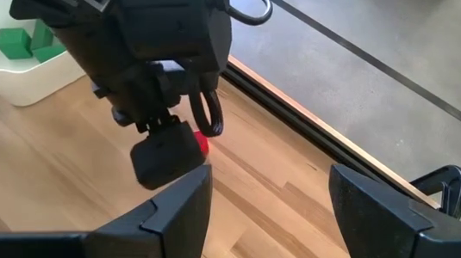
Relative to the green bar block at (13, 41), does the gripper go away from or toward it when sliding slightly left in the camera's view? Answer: toward
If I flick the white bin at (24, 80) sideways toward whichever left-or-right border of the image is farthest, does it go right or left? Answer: right
